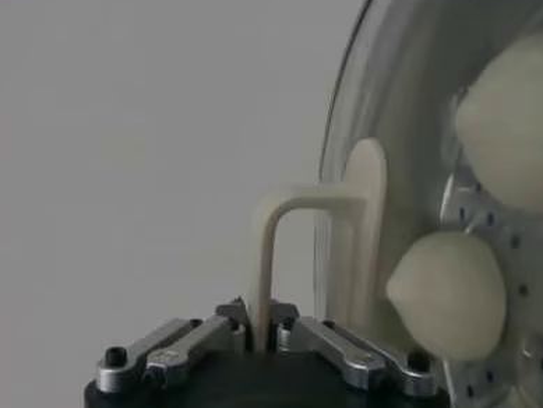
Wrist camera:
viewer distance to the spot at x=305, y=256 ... 53.2 cm
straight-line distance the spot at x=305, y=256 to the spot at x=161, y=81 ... 25.2 cm
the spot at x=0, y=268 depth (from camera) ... 48.4 cm
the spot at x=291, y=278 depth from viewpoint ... 53.3 cm
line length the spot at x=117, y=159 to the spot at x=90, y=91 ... 7.8 cm
